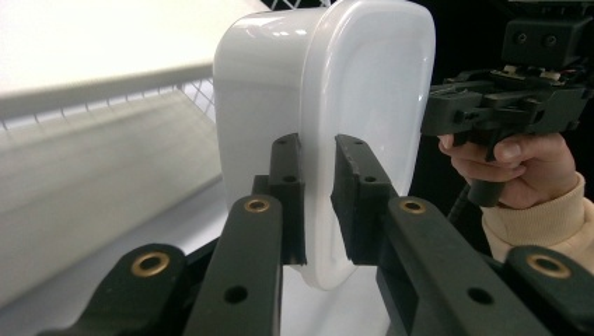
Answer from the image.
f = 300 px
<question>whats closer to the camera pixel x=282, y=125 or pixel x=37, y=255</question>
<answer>I'd say pixel x=282, y=125.</answer>
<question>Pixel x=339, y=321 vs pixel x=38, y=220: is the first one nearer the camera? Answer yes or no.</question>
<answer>No</answer>
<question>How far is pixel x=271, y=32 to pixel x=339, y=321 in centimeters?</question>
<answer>Just about 34.2 centimeters.</answer>
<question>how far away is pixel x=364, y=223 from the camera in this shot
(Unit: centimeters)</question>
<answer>It's 8.3 centimeters away.</answer>
